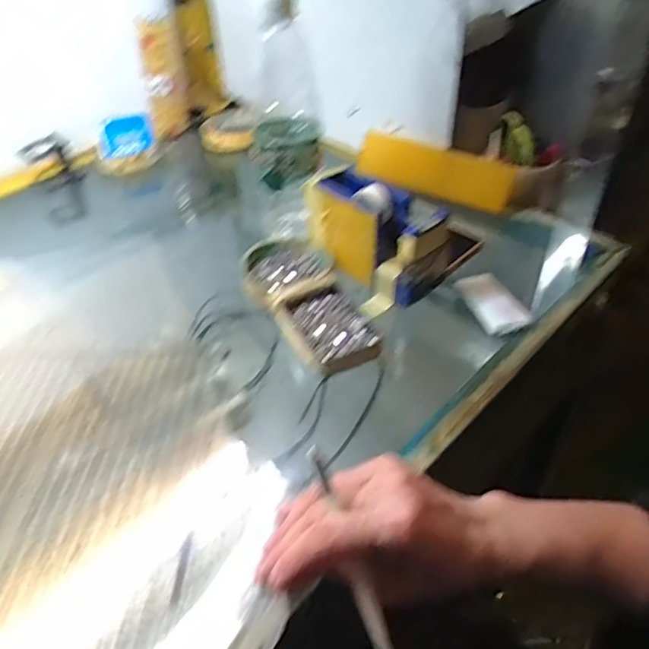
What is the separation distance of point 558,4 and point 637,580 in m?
0.56

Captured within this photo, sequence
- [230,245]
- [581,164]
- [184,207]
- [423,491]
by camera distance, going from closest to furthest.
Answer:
[423,491], [581,164], [184,207], [230,245]

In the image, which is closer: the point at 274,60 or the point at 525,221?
the point at 525,221

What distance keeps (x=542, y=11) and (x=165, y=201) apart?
56.7 centimetres

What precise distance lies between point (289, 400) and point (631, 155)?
602mm

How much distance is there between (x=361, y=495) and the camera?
30.0 centimetres

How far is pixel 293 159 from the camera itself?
508 mm

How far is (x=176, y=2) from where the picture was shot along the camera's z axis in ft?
2.66

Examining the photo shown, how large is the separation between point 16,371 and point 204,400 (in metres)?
0.20

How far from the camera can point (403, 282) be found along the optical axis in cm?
47.6

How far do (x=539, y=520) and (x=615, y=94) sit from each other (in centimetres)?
61.3

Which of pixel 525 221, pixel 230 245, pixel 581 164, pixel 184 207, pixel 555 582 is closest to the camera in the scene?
pixel 555 582

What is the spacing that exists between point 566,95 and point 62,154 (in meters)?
0.66

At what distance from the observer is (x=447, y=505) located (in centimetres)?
31.2

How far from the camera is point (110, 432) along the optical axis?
40.3 centimetres

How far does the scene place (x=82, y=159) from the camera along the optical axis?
28.99 inches

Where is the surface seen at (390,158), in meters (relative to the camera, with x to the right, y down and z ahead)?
(0.081, -0.204, 0.693)

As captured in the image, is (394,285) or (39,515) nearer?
(39,515)

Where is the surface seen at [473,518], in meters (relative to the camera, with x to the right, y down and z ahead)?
(0.084, 0.110, 0.319)

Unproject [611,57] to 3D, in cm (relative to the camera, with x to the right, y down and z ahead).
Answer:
(34.2, -31.9, 67.2)

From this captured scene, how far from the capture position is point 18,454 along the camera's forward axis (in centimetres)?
39.6

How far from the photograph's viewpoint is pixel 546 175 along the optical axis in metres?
0.63

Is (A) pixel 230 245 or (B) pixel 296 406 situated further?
(A) pixel 230 245
